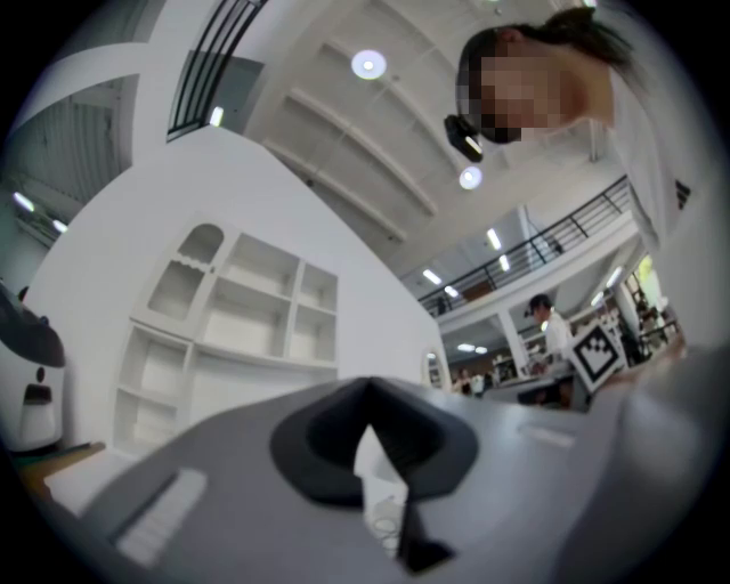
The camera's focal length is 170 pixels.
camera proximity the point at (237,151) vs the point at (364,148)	The point at (237,151)
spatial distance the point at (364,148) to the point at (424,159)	5.7 feet
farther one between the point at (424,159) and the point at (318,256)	The point at (424,159)
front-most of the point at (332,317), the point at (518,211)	The point at (332,317)
